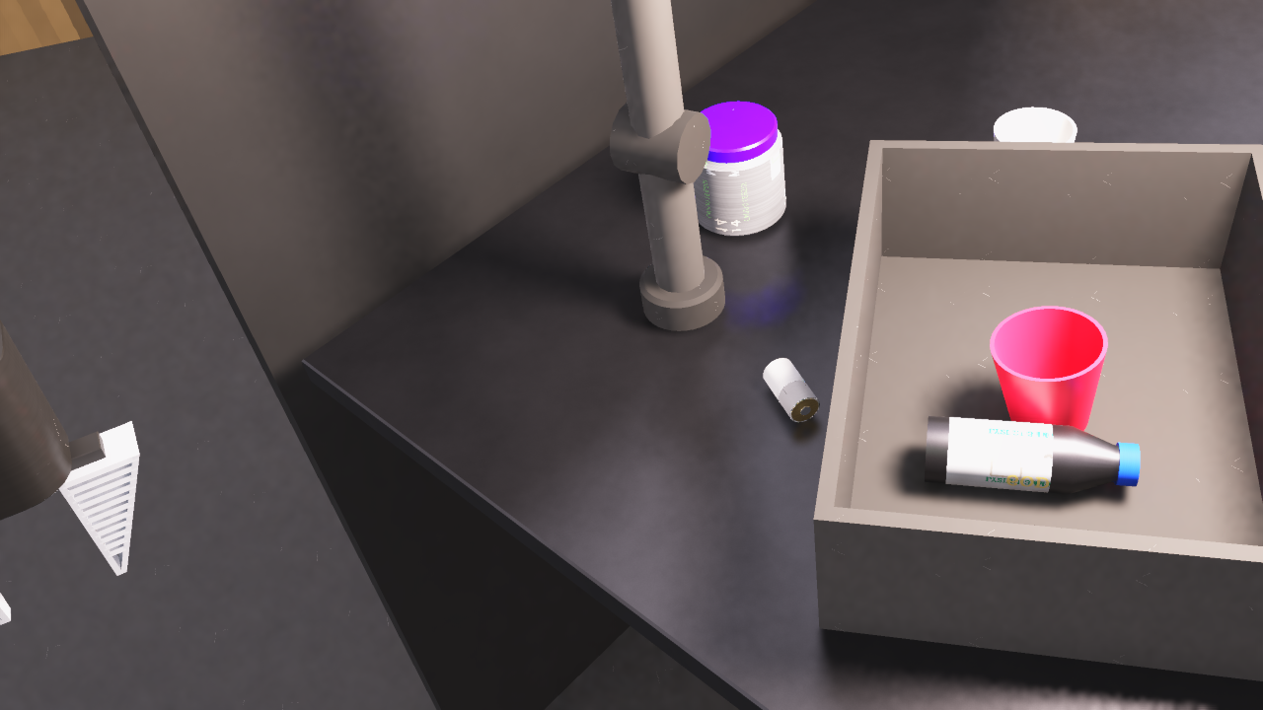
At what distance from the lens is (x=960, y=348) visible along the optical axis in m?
0.950

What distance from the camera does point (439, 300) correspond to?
1.094 meters

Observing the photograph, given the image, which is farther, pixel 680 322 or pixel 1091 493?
pixel 680 322

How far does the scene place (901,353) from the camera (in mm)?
955

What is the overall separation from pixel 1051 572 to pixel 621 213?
1.950 ft

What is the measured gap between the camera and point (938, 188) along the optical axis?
981mm

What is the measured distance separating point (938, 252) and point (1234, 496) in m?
0.324

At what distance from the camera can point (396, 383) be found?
40.17 inches

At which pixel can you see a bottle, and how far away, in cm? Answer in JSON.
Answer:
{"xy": [1024, 457], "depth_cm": 80.9}

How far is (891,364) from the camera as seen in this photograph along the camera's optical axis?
3.111ft

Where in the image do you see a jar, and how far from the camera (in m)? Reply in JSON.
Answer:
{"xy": [741, 171], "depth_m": 1.040}

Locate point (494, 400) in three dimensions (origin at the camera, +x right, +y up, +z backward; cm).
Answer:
(-11.6, -3.9, -98.7)

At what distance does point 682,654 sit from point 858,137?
0.610 metres

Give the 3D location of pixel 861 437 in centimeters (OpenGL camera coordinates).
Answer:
(17.8, -6.4, -89.7)

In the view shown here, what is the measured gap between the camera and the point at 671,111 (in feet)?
2.886

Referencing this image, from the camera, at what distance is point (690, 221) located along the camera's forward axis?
95.5 cm

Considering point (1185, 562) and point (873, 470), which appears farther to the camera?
point (873, 470)

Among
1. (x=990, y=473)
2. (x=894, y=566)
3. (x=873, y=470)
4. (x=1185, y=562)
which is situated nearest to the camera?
(x=1185, y=562)

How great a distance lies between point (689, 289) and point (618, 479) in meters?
0.190
